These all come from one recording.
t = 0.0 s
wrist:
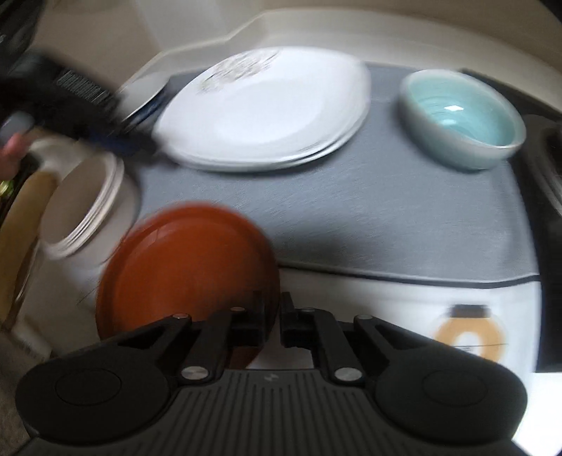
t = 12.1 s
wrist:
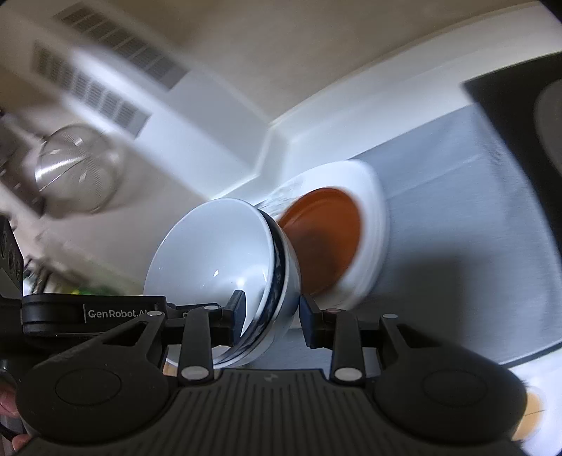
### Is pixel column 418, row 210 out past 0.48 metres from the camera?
No.

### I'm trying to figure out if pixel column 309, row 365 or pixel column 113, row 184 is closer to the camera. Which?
Pixel column 309, row 365.

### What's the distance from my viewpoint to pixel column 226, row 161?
0.461 metres.

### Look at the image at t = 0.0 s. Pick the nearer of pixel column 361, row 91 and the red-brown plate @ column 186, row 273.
The red-brown plate @ column 186, row 273.

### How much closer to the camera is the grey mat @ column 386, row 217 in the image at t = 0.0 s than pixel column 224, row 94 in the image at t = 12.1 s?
0.276 metres.

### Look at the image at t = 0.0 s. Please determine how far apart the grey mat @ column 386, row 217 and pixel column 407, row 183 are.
0.038 metres.

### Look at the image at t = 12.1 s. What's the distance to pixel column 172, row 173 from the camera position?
0.515 metres.

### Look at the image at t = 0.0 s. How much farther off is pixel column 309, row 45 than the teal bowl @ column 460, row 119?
0.144 metres.

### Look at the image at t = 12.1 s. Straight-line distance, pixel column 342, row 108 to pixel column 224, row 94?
0.226 metres.

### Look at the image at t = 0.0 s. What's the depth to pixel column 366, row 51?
0.309 metres.

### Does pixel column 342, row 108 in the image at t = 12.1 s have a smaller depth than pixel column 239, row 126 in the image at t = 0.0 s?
No.

